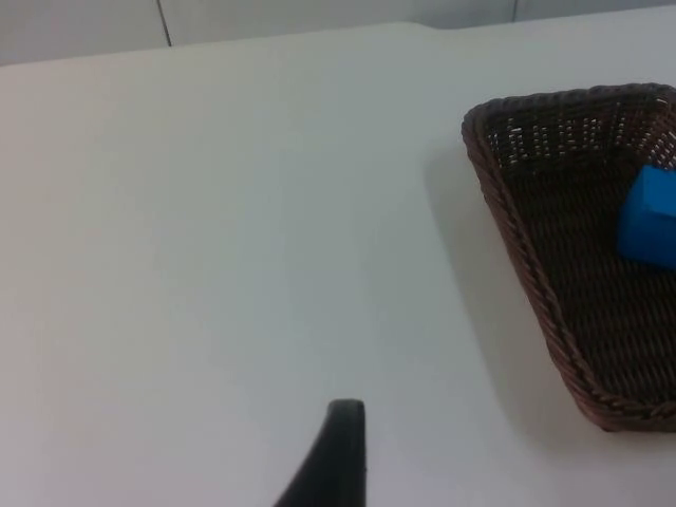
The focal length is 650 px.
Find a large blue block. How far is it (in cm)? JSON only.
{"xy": [650, 217], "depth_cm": 45.7}
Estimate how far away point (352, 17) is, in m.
0.738
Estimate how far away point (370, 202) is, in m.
0.561
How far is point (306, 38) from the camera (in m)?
0.735
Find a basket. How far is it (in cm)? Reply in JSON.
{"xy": [528, 265], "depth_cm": 42.3}
